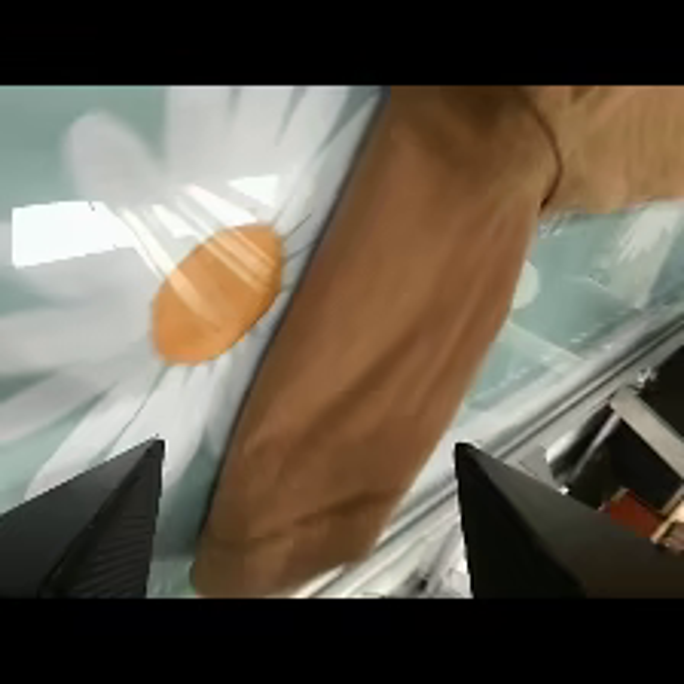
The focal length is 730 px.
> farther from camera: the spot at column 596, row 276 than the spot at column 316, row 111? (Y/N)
Y.
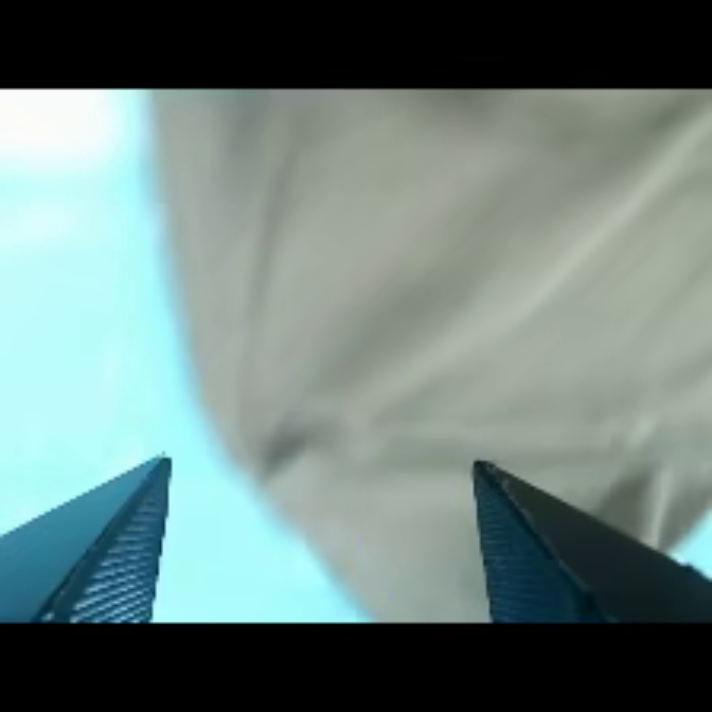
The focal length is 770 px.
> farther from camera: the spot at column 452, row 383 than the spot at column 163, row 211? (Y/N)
Y.
